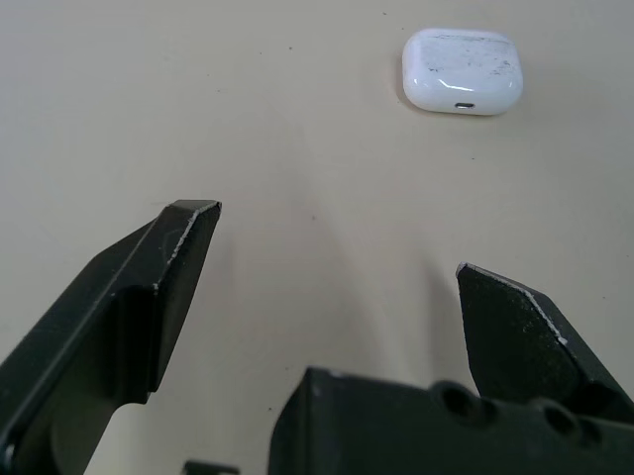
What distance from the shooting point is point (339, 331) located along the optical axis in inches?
4.55

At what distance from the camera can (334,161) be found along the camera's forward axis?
0.144 metres

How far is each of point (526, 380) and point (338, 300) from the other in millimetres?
57

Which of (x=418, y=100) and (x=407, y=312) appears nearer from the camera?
(x=407, y=312)

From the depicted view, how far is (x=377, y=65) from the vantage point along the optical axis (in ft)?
0.541

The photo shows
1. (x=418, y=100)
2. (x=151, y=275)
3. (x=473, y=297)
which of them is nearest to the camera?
(x=151, y=275)

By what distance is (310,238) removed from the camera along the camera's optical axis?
13.0 centimetres

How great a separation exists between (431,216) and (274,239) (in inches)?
2.10

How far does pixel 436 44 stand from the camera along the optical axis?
0.154 metres

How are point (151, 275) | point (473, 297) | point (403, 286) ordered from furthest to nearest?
point (403, 286)
point (473, 297)
point (151, 275)

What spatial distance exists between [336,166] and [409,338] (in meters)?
0.066

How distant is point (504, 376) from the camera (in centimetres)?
8.0

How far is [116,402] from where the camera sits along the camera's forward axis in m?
0.064

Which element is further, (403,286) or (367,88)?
(367,88)

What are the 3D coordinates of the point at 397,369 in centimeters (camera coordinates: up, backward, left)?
(-3.7, -11.0, -2.3)

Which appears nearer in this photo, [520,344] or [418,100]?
[520,344]

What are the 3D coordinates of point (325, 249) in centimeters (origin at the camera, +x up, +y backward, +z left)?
(-0.4, -12.8, -0.3)

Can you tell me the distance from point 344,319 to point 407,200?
4.7 centimetres

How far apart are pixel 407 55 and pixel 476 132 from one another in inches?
1.66

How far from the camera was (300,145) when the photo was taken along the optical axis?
0.488ft

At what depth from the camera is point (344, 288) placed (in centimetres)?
12.2

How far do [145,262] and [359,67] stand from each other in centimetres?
13.5

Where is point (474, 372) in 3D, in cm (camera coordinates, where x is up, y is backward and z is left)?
(-3.2, -9.0, -3.7)
